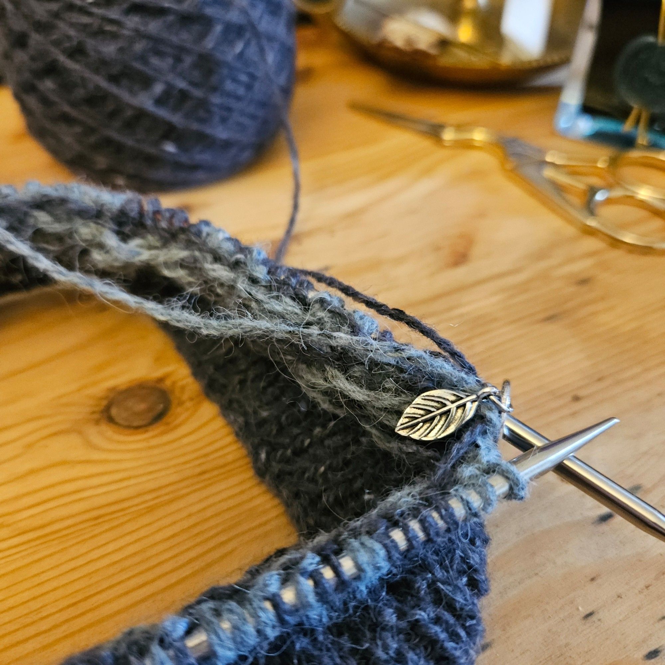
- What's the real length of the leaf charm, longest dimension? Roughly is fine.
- 2cm.
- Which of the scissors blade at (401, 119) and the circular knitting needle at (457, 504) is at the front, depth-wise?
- The circular knitting needle.
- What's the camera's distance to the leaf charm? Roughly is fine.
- 17cm.
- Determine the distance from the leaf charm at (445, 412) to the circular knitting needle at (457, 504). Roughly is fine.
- 2cm.
